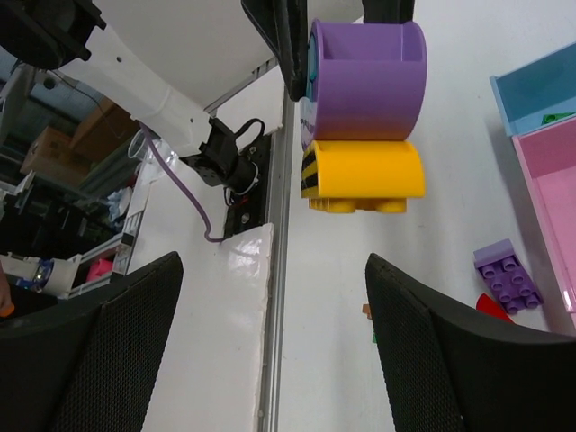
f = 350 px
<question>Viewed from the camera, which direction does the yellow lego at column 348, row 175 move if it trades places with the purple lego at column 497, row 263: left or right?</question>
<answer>Right.</answer>
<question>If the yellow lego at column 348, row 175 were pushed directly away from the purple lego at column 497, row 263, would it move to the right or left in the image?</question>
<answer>Left.</answer>
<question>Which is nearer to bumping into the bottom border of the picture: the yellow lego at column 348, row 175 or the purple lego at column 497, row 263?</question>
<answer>The purple lego.</answer>
